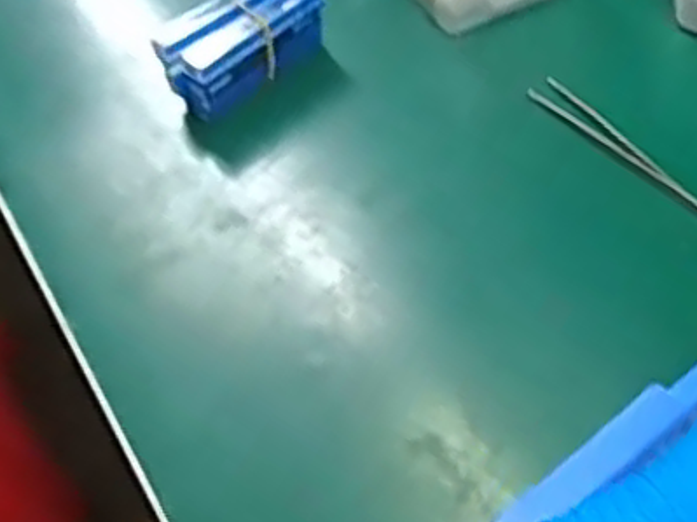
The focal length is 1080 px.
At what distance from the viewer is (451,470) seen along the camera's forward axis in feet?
1.52

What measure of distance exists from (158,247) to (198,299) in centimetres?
4.3

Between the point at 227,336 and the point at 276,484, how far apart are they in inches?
3.10

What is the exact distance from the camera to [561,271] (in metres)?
0.55

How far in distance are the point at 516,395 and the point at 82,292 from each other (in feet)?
0.71

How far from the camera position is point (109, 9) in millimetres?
697

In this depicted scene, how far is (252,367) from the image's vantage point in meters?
0.51

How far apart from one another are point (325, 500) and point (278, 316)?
96mm

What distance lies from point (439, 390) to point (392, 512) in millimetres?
62

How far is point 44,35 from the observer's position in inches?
27.10

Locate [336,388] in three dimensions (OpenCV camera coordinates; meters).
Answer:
(-0.004, 0.057, 0.496)

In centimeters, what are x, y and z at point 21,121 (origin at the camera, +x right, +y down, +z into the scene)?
(-18.3, -8.1, 64.0)

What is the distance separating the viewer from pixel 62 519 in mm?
1336

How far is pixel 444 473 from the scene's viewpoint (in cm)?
46.4

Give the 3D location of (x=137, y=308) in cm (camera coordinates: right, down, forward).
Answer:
(-9.9, 2.1, 53.7)

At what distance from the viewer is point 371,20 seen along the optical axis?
653 millimetres

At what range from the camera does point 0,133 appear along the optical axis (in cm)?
63.5

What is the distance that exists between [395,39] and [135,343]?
9.76 inches

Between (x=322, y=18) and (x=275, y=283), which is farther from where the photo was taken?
(x=322, y=18)
